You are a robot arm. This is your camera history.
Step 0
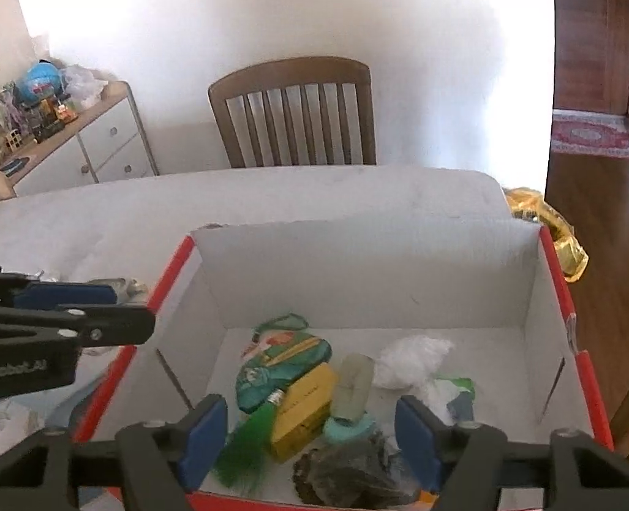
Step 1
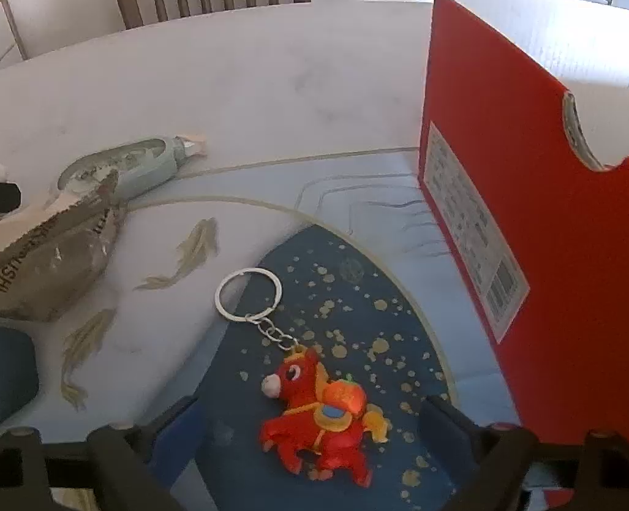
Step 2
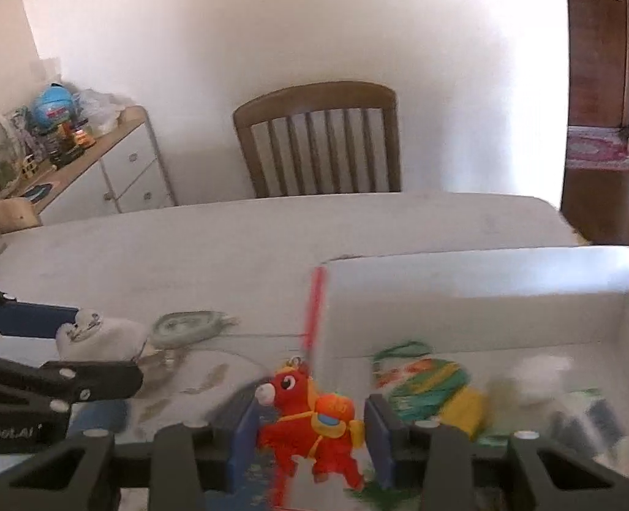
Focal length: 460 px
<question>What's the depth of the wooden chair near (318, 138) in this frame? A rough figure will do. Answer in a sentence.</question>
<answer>Measured from the camera, the wooden chair near (318, 138) is 125 centimeters away.</answer>
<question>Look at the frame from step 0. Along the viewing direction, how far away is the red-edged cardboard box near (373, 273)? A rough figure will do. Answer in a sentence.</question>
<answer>The depth of the red-edged cardboard box near (373, 273) is 35 centimeters.</answer>
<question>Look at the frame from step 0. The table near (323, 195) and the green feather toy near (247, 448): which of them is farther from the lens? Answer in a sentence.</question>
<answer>Given the table near (323, 195) and the green feather toy near (247, 448), the farther one from the lens is the table.</answer>
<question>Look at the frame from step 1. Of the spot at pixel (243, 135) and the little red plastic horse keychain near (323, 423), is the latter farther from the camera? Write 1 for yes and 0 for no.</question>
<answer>0</answer>
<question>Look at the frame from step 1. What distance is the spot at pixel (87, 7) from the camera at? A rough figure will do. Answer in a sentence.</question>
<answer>Measured from the camera, the spot at pixel (87, 7) is 92 centimeters away.</answer>
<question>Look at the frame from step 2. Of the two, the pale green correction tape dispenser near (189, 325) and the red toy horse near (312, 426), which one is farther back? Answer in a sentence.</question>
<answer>Depth comparison of the pale green correction tape dispenser near (189, 325) and the red toy horse near (312, 426): the farther is the pale green correction tape dispenser.</answer>
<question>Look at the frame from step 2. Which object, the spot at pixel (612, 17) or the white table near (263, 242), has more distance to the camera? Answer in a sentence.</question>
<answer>Of the spot at pixel (612, 17) and the white table near (263, 242), the one farther from the camera is the spot at pixel (612, 17).</answer>
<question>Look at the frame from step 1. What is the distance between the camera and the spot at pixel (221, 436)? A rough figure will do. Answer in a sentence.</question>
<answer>The distance between the lens and the spot at pixel (221, 436) is 16 centimeters.</answer>
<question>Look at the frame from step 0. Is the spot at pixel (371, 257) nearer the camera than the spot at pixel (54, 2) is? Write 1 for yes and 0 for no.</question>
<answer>1</answer>
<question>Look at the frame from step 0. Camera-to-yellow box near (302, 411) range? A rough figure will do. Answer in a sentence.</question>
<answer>From where the picture was taken, the yellow box near (302, 411) is about 29 centimeters away.</answer>
